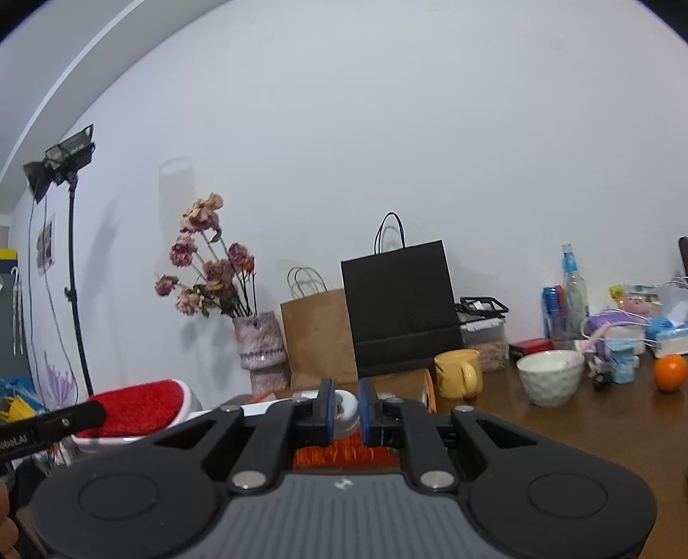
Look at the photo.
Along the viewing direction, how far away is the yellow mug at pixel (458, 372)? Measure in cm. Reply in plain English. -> Its depth is about 58.0 centimeters.
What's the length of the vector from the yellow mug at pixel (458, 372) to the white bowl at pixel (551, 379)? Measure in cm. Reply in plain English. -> They're about 19.8 centimeters apart.
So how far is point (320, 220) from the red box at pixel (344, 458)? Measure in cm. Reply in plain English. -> They're about 67.7 centimeters apart.
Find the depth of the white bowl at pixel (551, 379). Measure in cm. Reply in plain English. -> I'd estimate 40.7 centimeters.
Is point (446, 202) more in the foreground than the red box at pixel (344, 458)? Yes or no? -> No.
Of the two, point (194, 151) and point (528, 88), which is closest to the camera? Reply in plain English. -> Point (528, 88), by the look of it.
